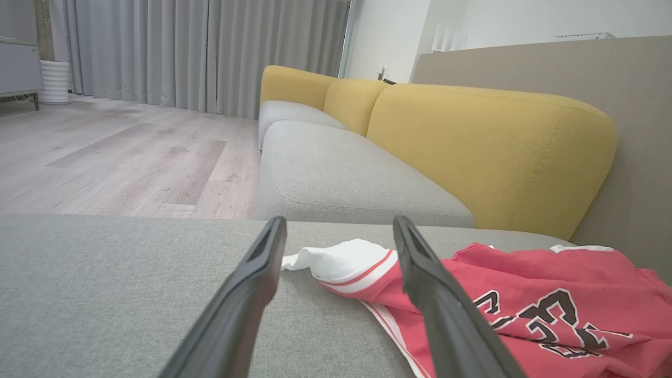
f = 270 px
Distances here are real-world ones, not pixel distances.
Operator: What is the Euclidean distance between the point at <116, 43> and the point at <274, 322>?
Robot: I get 12.7 ft.
Operator: closer one? the point at <274, 322> / the point at <198, 120>
Robot: I'd say the point at <274, 322>.
Operator: Does the camera see the point at <377, 127> from a shorter distance than the point at <305, 93>?
Robot: yes
Operator: Tell me which of the point at <301, 149> and the point at <57, 239> is more distant from the lens.
Robot: My answer is the point at <301, 149>.
Operator: the depth at the point at <116, 43>?
Robot: 9.3 ft from the camera.
Operator: I'm wondering how far the point at <305, 93> is from the point at <57, 239>.
Robot: Estimated: 8.6 ft.
